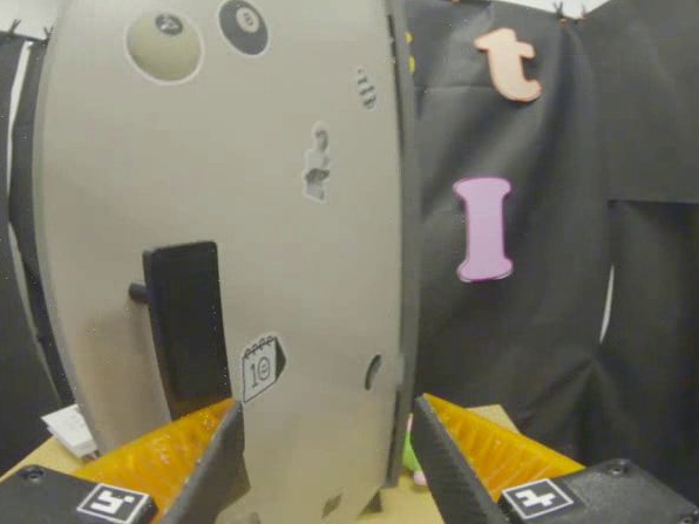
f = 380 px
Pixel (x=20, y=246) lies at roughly 770 mm from the camera.
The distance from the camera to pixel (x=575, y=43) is 781 mm.
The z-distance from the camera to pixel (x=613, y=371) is 839 mm.
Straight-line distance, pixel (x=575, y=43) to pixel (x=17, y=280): 1839 mm.
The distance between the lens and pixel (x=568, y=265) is 906 mm.
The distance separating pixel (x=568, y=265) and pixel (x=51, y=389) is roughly 1583 mm.
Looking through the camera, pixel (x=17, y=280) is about 765 mm away.
